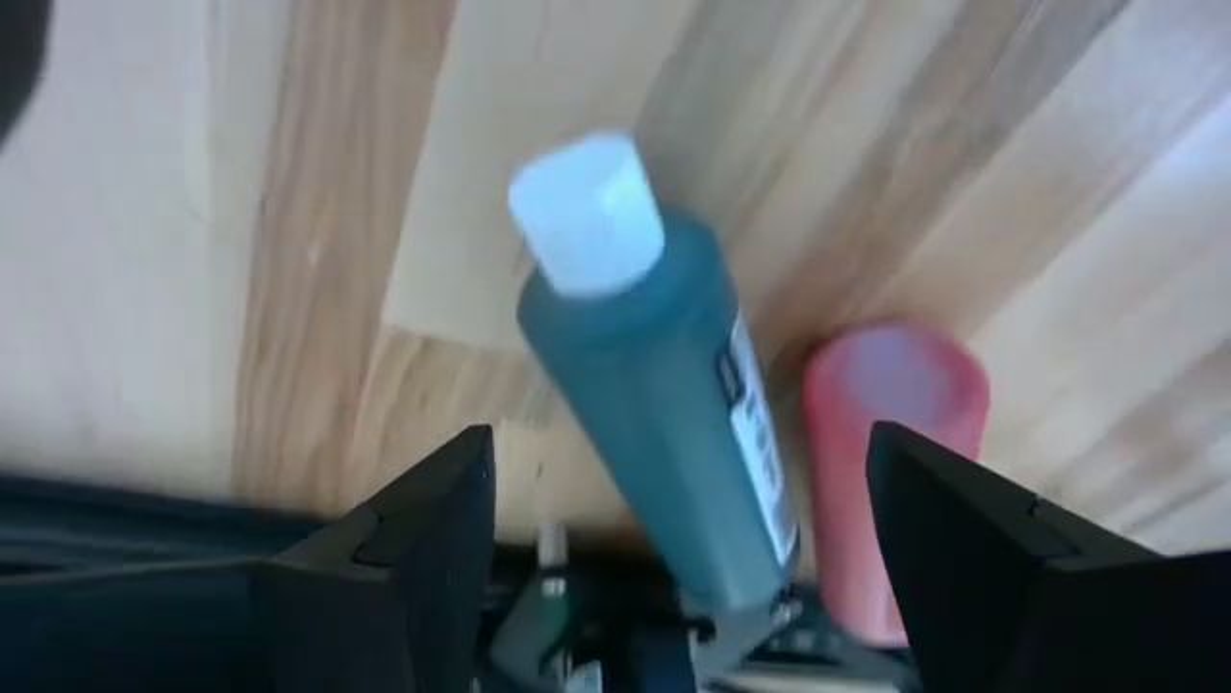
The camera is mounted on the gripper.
Edge to edge, the white cap spans 2.7 cm.
